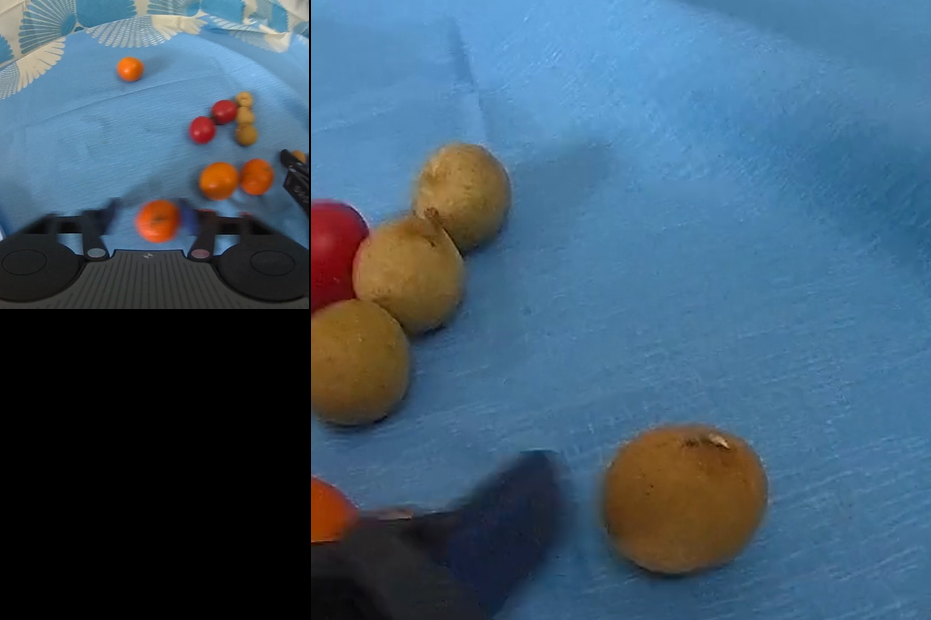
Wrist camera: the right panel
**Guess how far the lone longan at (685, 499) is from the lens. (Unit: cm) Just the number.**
13.2

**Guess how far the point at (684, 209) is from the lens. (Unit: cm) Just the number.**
20.6

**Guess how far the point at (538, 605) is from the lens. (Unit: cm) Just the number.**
13.7

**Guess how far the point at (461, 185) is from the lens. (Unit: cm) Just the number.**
20.1

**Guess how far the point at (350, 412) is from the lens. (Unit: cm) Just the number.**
16.8

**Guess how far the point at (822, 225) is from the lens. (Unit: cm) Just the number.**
19.3

